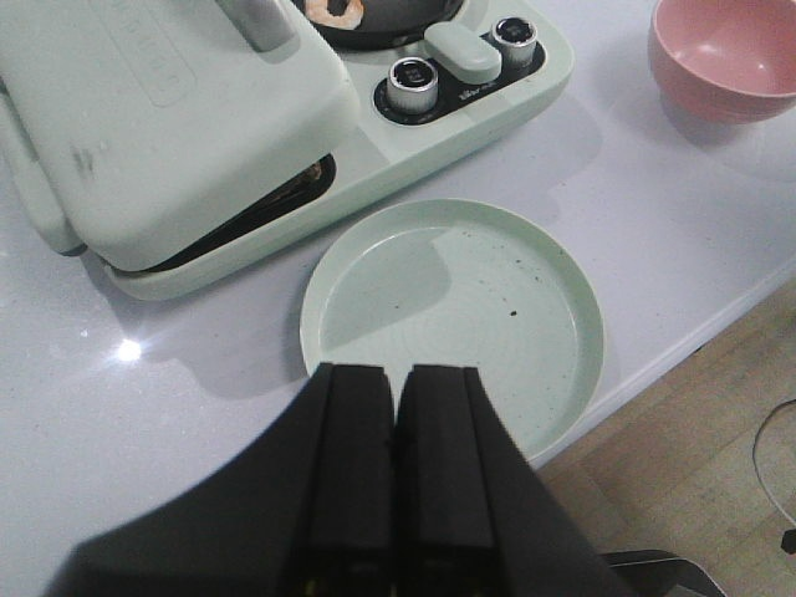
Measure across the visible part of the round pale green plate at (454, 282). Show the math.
Actual size ≈ 18.3 cm
Edges: (323, 257), (601, 367)
Apparent size = √((601 - 323)² + (367 - 257)²) = 299 px
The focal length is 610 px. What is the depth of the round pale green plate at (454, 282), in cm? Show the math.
Distance = focal length · actual size / apparent size = 610 · 18.3 / 299 = 37.3 cm
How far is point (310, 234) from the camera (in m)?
0.42
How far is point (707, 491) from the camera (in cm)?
111.2
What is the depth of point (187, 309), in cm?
39.5
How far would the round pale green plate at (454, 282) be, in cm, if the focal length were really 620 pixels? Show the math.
Distance = focal length · actual size / apparent size = 620 · 18.3 / 299 = 37.9 cm
